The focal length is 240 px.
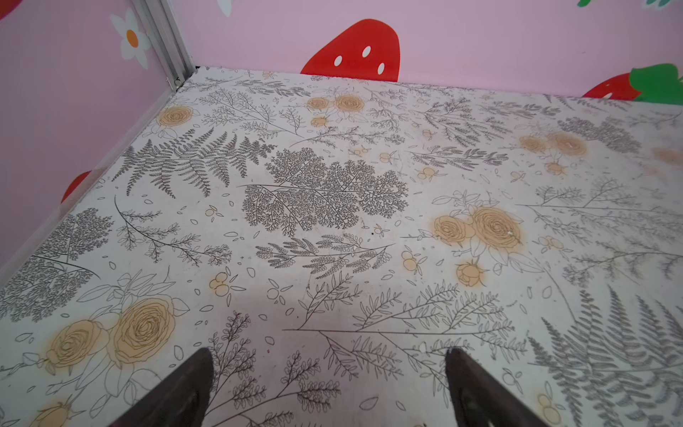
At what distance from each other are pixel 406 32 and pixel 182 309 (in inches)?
16.21

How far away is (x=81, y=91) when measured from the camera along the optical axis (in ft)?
0.89

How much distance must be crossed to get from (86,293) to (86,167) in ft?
0.64

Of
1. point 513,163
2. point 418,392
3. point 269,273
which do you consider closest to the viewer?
point 418,392

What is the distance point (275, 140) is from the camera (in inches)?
10.65

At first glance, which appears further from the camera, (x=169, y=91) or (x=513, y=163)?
(x=169, y=91)

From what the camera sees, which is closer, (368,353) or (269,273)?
(368,353)

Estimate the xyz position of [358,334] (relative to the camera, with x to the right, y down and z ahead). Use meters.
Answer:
(0.018, 0.069, 0.159)

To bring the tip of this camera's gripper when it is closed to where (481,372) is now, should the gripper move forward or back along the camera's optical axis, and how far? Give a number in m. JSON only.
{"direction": "back", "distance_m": 0.017}

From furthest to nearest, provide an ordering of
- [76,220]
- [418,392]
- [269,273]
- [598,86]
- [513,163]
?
[598,86]
[513,163]
[76,220]
[269,273]
[418,392]

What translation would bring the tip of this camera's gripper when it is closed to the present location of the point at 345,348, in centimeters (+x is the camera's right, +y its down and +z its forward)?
(0.9, 2.4, 6.0)

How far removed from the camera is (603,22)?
12.15 inches

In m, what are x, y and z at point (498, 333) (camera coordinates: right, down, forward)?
(0.112, 0.069, 0.160)

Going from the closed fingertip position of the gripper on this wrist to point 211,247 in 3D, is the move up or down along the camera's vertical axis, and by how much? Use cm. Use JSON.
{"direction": "up", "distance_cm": 3.3}

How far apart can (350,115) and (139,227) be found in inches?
9.77

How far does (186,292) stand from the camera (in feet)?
0.56

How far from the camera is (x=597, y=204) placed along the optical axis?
0.741 feet

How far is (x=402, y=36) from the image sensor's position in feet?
1.12

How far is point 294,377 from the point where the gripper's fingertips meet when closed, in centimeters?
6.6

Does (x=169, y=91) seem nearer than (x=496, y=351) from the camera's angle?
No

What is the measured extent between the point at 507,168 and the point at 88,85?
1.573 ft

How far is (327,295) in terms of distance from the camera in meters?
0.17

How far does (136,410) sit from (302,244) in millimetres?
138

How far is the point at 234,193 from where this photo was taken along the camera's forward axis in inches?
8.87

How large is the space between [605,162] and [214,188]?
1.361ft

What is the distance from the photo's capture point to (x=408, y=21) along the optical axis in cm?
32.9

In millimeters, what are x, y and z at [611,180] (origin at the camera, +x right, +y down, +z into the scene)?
(288, -42, 245)
